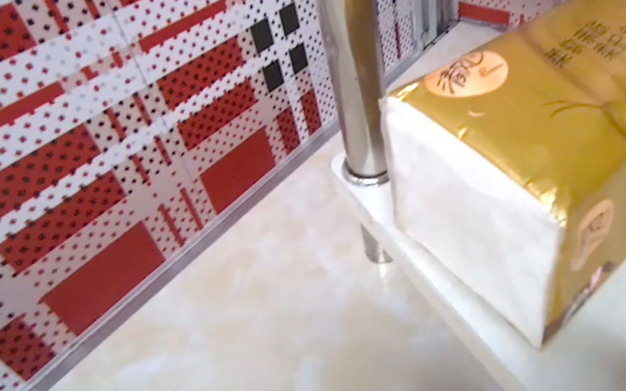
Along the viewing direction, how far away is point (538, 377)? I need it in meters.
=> Roughly 0.160 metres
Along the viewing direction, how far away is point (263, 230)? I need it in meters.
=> Roughly 0.335 metres
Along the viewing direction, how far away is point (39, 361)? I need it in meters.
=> Roughly 0.358 metres
